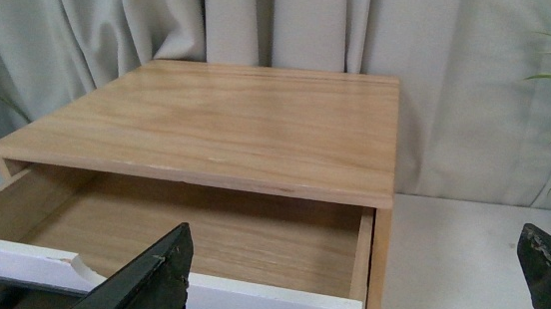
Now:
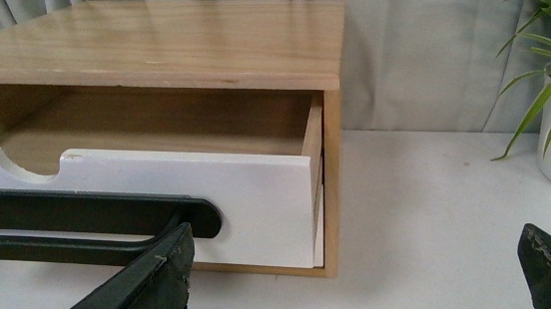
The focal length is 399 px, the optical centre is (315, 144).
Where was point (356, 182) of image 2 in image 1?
[397, 257]
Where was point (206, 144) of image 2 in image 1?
[256, 228]
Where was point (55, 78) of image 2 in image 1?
[127, 168]
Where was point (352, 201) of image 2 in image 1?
[392, 279]
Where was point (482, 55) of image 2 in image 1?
[536, 135]
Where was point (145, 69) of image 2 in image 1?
[208, 169]
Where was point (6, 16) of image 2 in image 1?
[83, 69]
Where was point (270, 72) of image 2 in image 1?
[325, 185]
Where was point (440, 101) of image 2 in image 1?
[489, 174]
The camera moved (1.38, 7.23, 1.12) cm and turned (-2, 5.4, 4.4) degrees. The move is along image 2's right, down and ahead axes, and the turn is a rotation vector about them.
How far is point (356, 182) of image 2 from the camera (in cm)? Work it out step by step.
In image 1: (397, 257)
Lens distortion: small
Without the rotation = (397, 257) rotated by (2, -5.4, -4.4) degrees = (366, 235)
Disparity in y = 235 - 182 = 53 px
Pixels from centre = 235 - 144 = 91 px
Depth = (focal length * move down - pixels from centre * move ahead) / disparity = (399 * 7.23 - 91 * 1.12) / 53 = (2884.77 - 101.92) / 53 = 2782.85 / 53 = 52.5 cm
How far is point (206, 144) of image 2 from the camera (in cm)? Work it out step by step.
In image 1: (256, 228)
Lens distortion: small
Without the rotation = (256, 228) rotated by (2, -5.4, -4.4) degrees = (224, 221)
Disparity in y = 221 - 144 = 77 px
Pixels from centre = 221 - 144 = 77 px
Depth = (focal length * move down - pixels from centre * move ahead) / disparity = (399 * 7.23 - 77 * 1.12) / 77 = (2884.77 - 86.24) / 77 = 2798.53 / 77 = 36.3 cm
